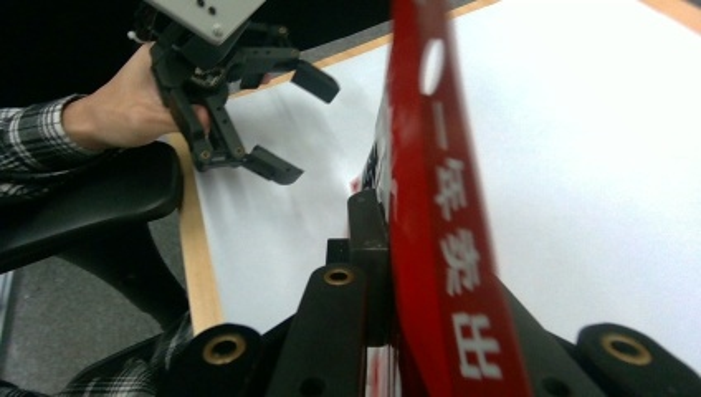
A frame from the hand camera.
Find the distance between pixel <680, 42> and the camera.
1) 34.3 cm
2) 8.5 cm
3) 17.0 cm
1
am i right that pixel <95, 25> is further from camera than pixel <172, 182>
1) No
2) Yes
2
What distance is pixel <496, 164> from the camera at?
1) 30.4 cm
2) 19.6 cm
1
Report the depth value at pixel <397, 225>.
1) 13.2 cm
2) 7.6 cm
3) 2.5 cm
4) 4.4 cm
2
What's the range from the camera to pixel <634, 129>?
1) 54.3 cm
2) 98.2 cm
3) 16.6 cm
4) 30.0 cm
4
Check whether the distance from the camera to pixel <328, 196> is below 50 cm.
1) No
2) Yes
2
